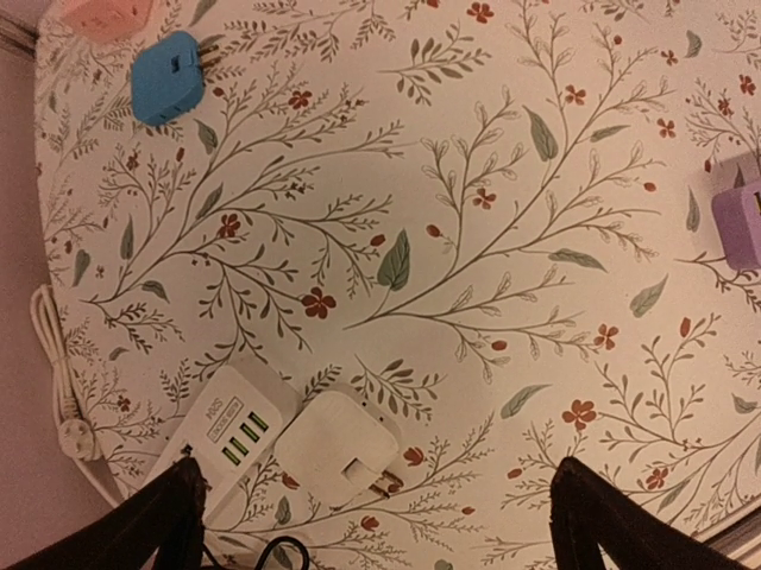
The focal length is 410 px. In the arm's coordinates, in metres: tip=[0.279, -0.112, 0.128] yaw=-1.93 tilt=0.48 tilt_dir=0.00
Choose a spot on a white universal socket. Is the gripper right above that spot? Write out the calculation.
White universal socket: at (236, 418)
Going straight down, the gripper lands at: (418, 377)
Gap right in the picture ≈ -0.097 m
Gap up in the picture ≈ -0.024 m
Picture right, in the arm's axes = (cos(yaw), sin(yaw)) = (cos(-1.93), sin(-1.93)) = (-0.352, -0.936)
Picture up, in the arm's axes = (-sin(yaw), cos(yaw)) = (0.936, -0.352)
Move = gap right × picture right + gap up × picture up = -0.097 × (-0.352, -0.936) + (-0.024) × (0.936, -0.352) = (0.012, 0.099) m
Goal = tip + move = (0.279, -0.112) + (0.012, 0.099) = (0.291, -0.013) m
Distance to move = √(0.012² + 0.099²) = 0.100 m
Lined up (within 0.02 m)? 0.100 ≥ 0.02, so no
